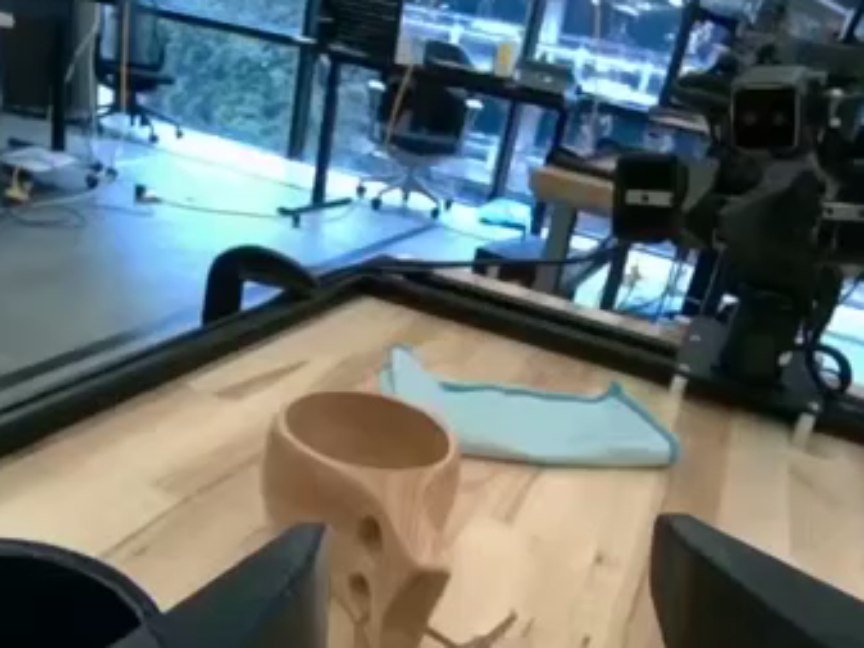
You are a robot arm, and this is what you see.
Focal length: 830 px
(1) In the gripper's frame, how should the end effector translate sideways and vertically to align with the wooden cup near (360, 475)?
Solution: 1.2 inches left and 3.1 inches down
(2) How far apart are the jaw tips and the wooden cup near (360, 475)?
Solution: 8.4 inches
